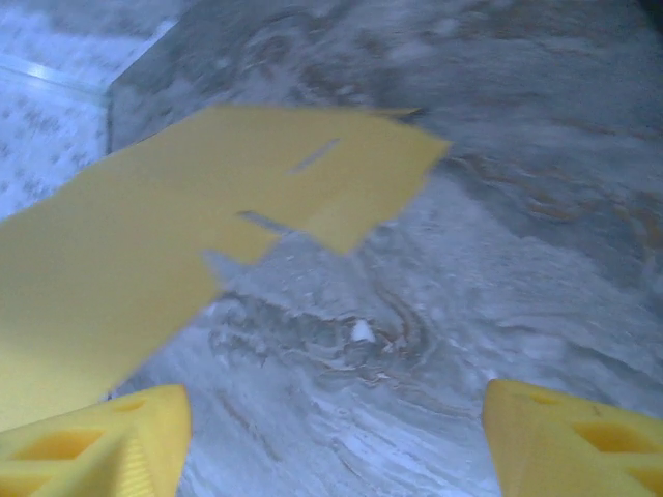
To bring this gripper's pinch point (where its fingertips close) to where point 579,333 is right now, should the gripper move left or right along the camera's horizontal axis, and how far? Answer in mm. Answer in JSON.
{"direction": "right", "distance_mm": 137}

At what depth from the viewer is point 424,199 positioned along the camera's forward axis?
0.29 meters

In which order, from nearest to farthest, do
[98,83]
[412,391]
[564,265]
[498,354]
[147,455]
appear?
1. [147,455]
2. [564,265]
3. [498,354]
4. [412,391]
5. [98,83]

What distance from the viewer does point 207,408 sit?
1.536 feet

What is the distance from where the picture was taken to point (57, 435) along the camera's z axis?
71 millimetres

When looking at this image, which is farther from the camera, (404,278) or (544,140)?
(404,278)

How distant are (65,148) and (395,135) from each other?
627mm

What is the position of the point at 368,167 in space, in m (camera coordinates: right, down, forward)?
(0.026, -0.061, 0.302)

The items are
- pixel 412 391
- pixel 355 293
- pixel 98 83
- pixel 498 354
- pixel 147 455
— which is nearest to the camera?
pixel 147 455

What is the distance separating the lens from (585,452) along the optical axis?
61mm

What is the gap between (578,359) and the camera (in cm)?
22.5

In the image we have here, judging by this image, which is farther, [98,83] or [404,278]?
[98,83]

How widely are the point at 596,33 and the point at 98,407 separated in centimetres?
28.7

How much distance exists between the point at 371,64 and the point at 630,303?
24.9cm

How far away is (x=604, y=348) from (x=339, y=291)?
190mm

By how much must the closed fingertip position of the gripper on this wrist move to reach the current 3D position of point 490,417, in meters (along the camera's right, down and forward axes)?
(0.036, 0.004, 0.000)

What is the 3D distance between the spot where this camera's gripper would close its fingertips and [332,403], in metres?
0.27

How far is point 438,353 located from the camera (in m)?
0.28

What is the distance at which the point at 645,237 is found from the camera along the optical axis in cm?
20.7

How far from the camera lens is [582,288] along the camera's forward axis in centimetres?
22.5

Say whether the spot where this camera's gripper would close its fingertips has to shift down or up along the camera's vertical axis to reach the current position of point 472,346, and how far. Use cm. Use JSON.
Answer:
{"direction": "down", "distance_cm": 2.9}

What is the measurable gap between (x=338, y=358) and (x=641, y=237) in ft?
0.75

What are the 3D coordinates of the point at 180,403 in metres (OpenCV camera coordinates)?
(-0.034, 0.035, 0.090)

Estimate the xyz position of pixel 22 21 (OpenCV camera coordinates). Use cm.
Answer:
(-41.6, -30.5, 53.8)

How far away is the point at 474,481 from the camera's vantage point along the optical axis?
0.26 meters

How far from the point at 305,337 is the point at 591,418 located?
31.0cm

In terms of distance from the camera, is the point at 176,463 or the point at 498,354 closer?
the point at 176,463
